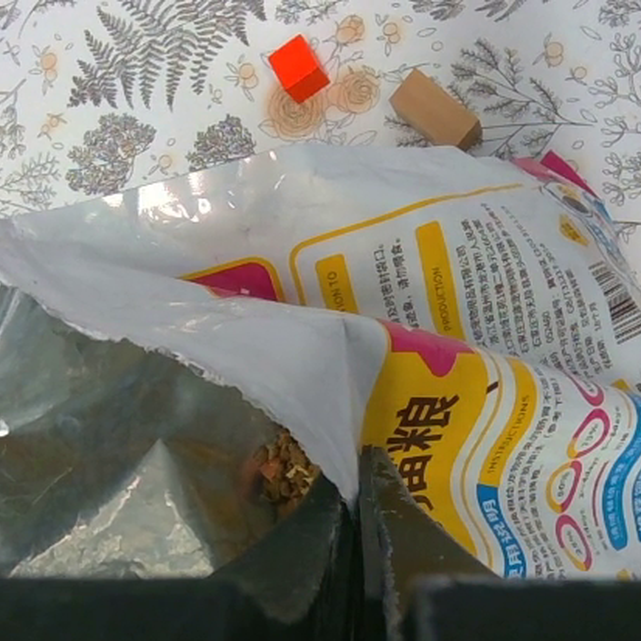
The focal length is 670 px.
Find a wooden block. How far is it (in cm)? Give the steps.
Pixel: (427, 107)
Opposite edges: (400, 85), (471, 145)
Apparent size = √((471 − 400)² + (145 − 85)²) = 93 px
Physical size ≈ 5.4 cm
Depth = focal length × physical size / apparent size = 670 × 5.4 / 93 = 38.9 cm
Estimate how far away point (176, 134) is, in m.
0.453
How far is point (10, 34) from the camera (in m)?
0.484
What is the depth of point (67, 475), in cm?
17.7
